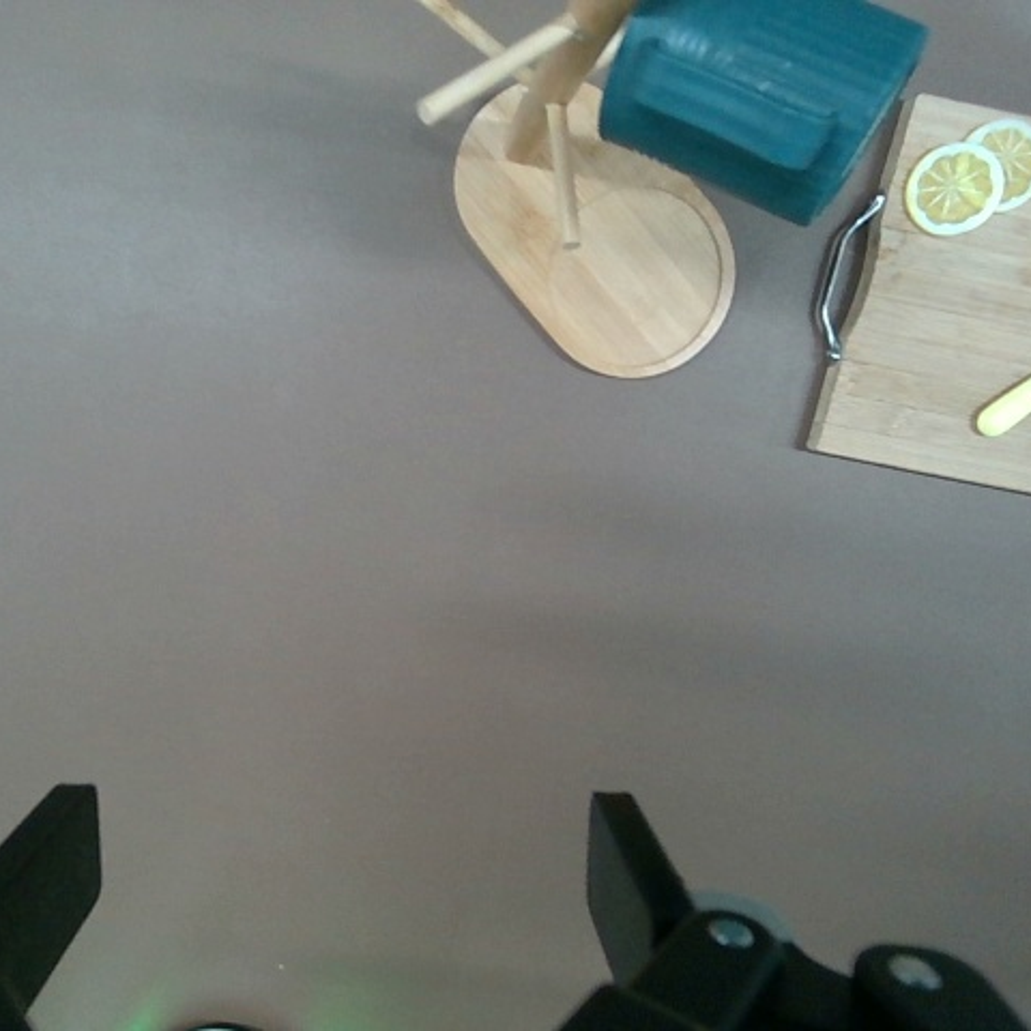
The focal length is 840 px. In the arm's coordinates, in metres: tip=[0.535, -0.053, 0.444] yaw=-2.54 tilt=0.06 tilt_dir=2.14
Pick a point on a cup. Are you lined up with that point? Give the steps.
Cup: at (759, 97)
Spot straight below the gripper: (384, 520)
Error right in the image ~ 0.140 m
Error up in the image ~ 0.186 m
Image right, in the arm's axes = (cos(yaw), sin(yaw)) = (cos(-2.54), sin(-2.54)) = (-0.824, -0.566)
Image up, in the arm's axes = (-sin(yaw), cos(yaw)) = (0.566, -0.824)
Move = error right * image right + error up * image up = 0.140 * (-0.824, -0.566) + 0.186 * (0.566, -0.824) = (-0.010, -0.233) m
Goal = tip + move = (0.535, -0.053) + (-0.010, -0.233) = (0.525, -0.286) m
Length of the move = sqrt((-0.010)**2 + (-0.233)**2) = 0.233 m
Lined up (within 0.02 m)? 0.233 >= 0.02, so no
